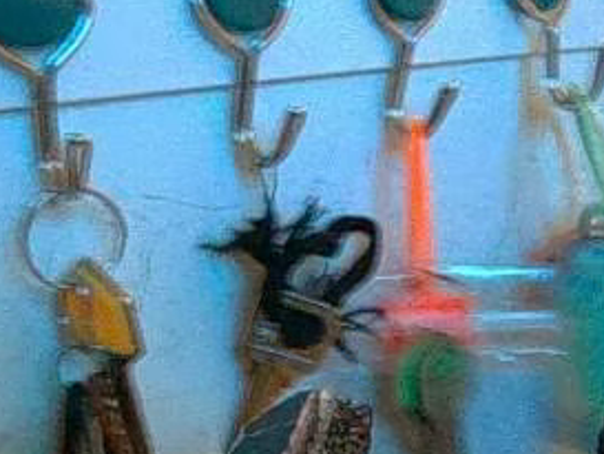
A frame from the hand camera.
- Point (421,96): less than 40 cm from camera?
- Yes.
